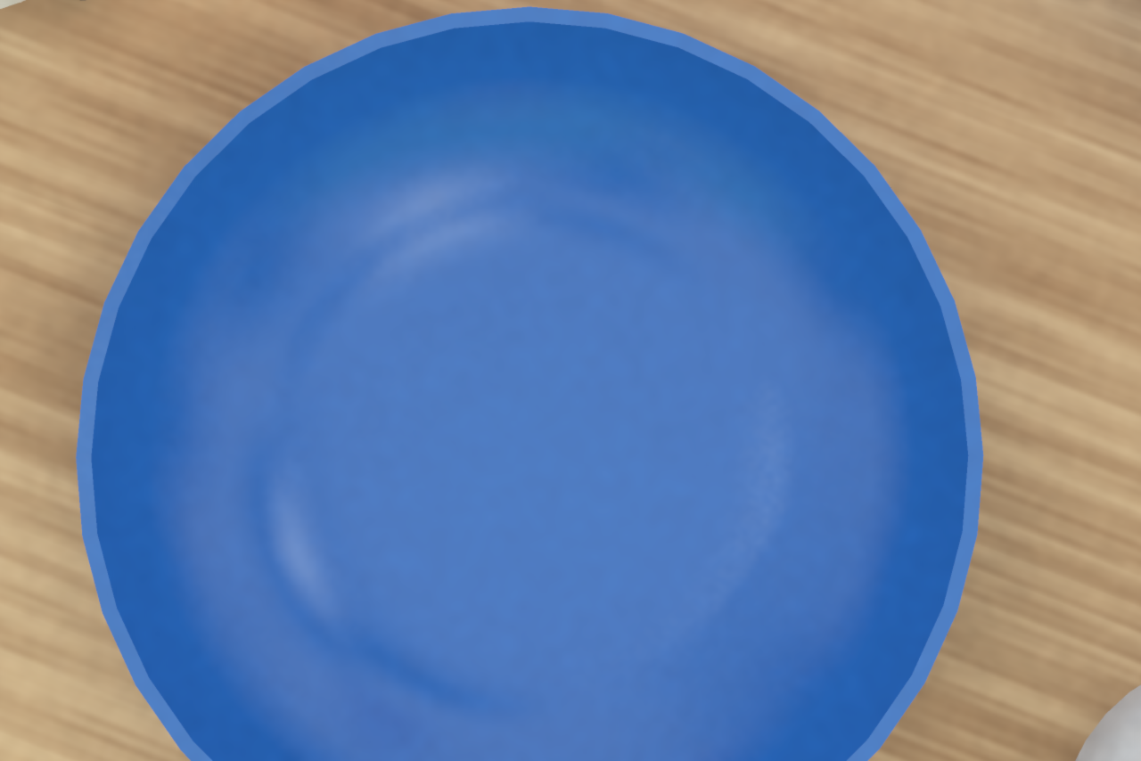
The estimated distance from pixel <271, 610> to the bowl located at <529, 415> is 6.7 cm.
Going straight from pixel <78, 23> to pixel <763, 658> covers 19.7 cm.
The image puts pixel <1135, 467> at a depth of 60.8 cm.
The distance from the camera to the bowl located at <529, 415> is 60.4 cm.
